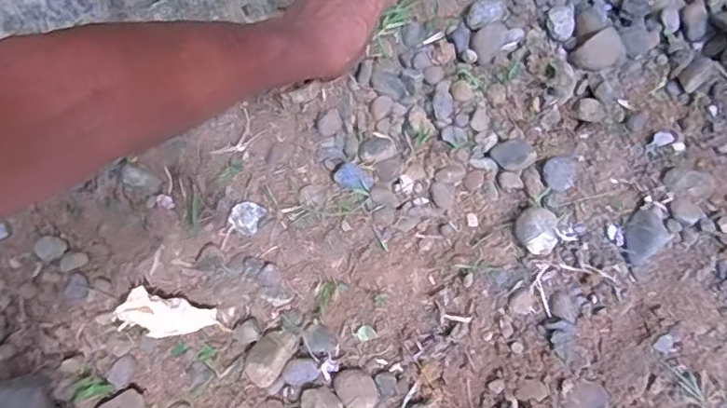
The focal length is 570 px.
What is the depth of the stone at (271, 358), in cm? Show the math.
Endpoints: (287, 330), (252, 382)
Real size ≈ 5.4 cm
Size in the image = sqrt((287 - 252)^2 + (382 - 330)^2) = 63 px
Depth = focal length * real size / size in the image = 570 * 5.4 / 63 = 48.9 cm
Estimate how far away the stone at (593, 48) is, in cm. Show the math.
Endpoints: (570, 63), (617, 31)
Real size ≈ 5.9 cm
Size in the image = sqrt((617 - 570)^2 + (63 - 31)^2) = 57 px
Depth = focal length * real size / size in the image = 570 * 5.9 / 57 = 59.0 cm
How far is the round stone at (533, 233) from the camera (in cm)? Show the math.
Endpoints: (536, 206), (536, 254)
Real size ≈ 4.6 cm
Size in the image = 254 - 206 = 48 px
Depth = focal length * real size / size in the image = 570 * 4.6 / 48 = 54.6 cm
